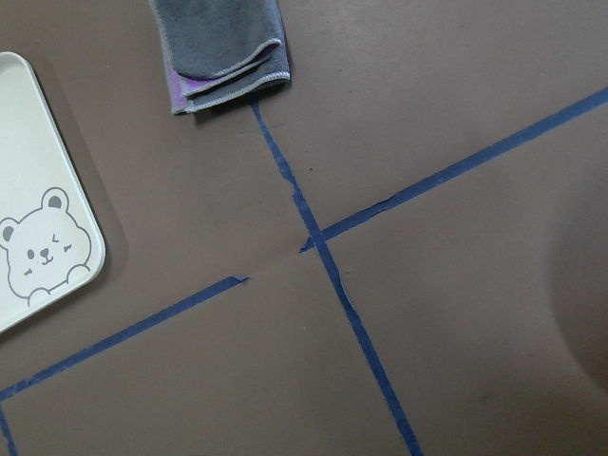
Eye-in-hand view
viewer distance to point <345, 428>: 371 mm
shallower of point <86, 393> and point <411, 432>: point <411, 432>
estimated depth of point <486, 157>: 349 mm
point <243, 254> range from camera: 399 mm
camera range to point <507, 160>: 345 mm
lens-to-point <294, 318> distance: 385 mm
